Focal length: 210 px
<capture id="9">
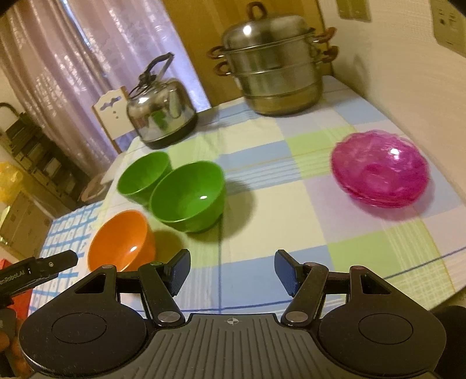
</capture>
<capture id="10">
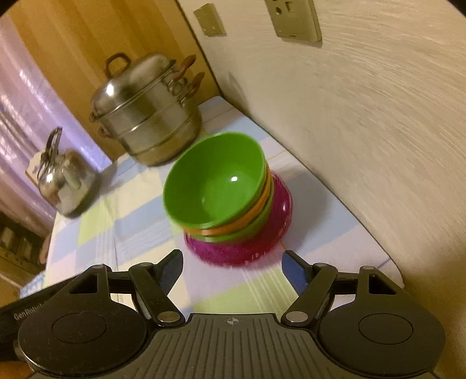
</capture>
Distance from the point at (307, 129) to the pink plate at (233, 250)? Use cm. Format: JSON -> {"result_cm": 22.7}
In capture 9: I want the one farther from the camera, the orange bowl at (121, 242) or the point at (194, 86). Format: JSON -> {"result": "point at (194, 86)"}
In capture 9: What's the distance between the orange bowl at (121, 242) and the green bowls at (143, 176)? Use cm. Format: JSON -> {"result_cm": 19.8}
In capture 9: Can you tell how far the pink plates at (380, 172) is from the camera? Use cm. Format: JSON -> {"result_cm": 32.7}
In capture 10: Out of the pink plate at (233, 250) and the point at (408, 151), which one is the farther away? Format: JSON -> {"result": "pink plate at (233, 250)"}
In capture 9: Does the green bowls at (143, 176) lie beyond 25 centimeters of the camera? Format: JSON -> {"result": true}
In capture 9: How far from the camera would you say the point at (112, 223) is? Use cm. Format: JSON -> {"result_cm": 39.9}
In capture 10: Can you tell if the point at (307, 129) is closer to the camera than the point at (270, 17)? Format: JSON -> {"result": false}
